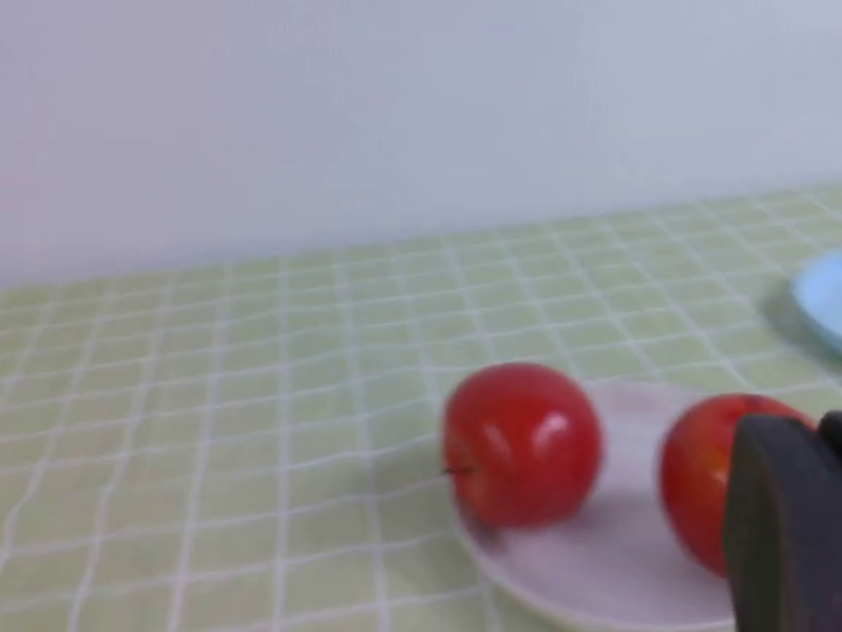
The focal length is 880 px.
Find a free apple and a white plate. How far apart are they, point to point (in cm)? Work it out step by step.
Free apple: pixel (521, 430), depth ≈ 40.0 cm
White plate: pixel (608, 569), depth ≈ 41.1 cm
Difference across the image ≈ 7.7 cm
Depth difference = 41.1 − 40.0 = 1.1 cm
Straight-line distance = √(difference across the image² + depth difference²) = √(7.7² + 1.1²) = 7.8 cm
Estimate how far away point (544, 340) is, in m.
0.608
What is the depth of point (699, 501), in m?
0.373
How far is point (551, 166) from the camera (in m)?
0.776
